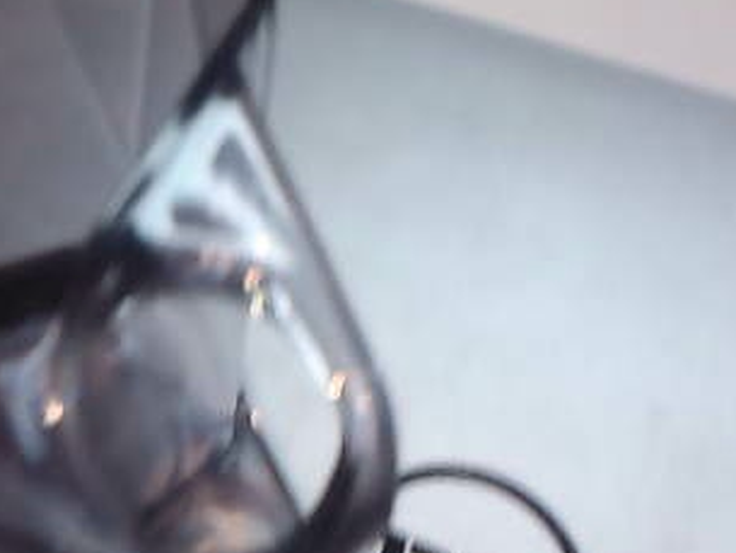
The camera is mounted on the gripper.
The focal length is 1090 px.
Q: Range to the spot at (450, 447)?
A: About 187 mm.
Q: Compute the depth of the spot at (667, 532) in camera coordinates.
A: About 183 mm.
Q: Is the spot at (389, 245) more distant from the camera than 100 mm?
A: Yes.
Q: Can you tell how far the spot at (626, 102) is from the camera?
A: About 225 mm.
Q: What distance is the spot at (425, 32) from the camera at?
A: About 231 mm.
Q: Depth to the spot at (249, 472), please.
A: About 182 mm.
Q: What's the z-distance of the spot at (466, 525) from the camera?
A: About 181 mm.
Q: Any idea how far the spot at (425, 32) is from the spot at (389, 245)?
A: About 53 mm.
